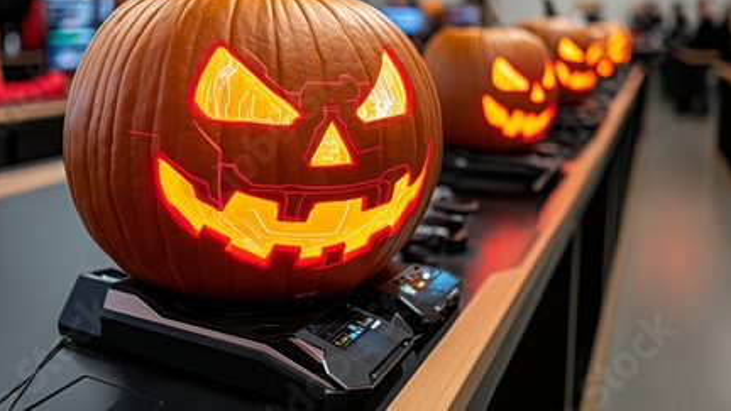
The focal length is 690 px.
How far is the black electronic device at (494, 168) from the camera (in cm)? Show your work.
Edges: (442, 165), (557, 173)
Actual span ≈ 25.8 cm
Span in pixels = √((557 - 442)² + (173 - 165)²) = 115 px
Distance = focal length × actual span / span in pixels = 690 × 25.8 / 115 = 154.8 cm
